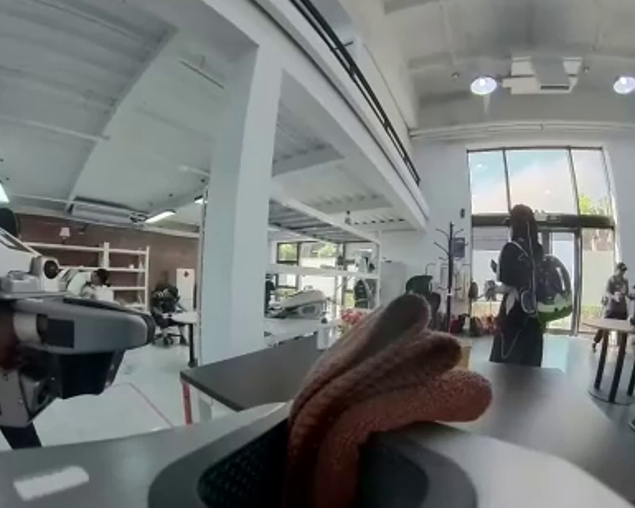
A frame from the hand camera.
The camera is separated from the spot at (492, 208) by 5.2 metres.
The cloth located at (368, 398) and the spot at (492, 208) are 6.7 metres apart.
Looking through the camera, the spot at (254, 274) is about 1.2 metres away.
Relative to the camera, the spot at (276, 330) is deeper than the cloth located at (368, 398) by 1.4 metres.
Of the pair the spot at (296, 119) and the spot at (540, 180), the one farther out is the spot at (540, 180).
